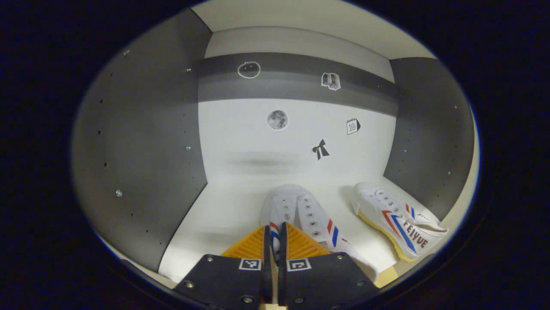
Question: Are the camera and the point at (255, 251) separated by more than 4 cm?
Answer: yes

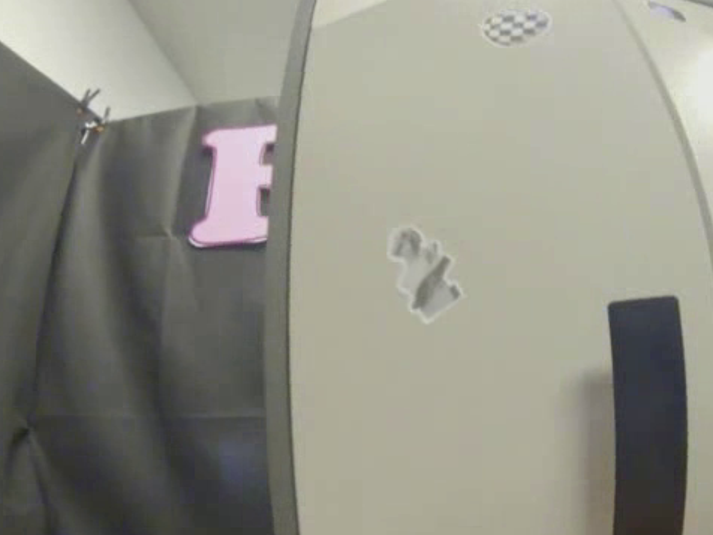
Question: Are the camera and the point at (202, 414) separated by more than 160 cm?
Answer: no

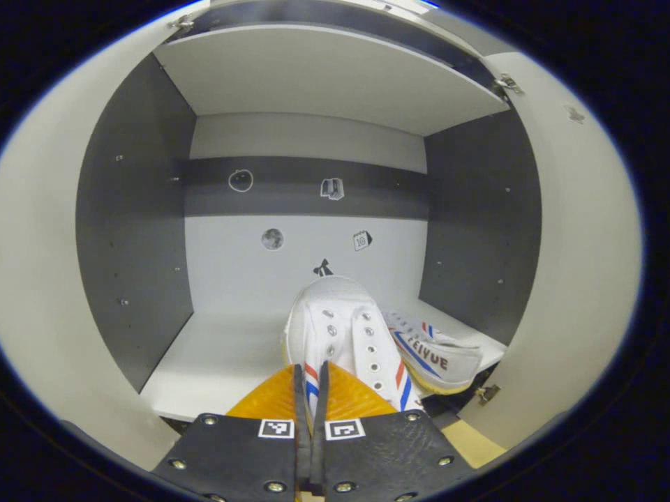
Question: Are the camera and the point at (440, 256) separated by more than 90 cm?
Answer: no

